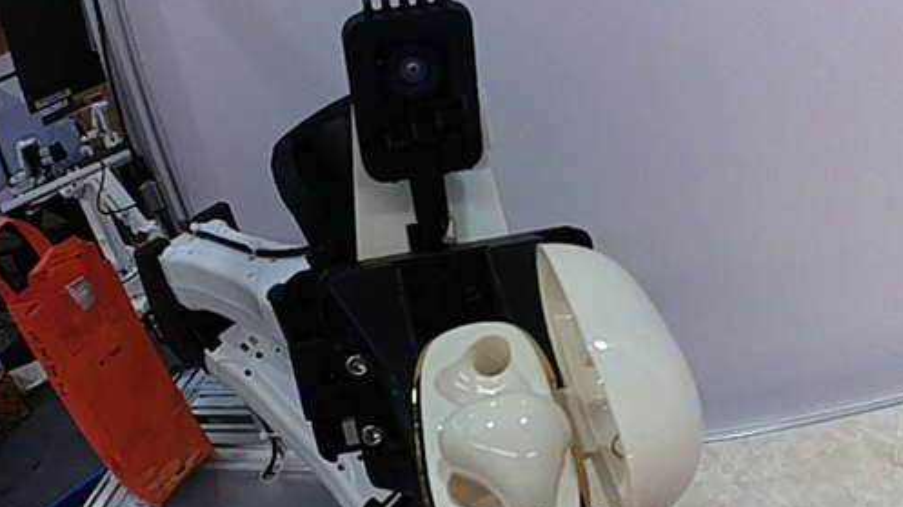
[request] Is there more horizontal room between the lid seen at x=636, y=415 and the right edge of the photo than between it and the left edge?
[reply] no
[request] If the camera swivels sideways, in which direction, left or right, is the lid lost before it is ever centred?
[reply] left
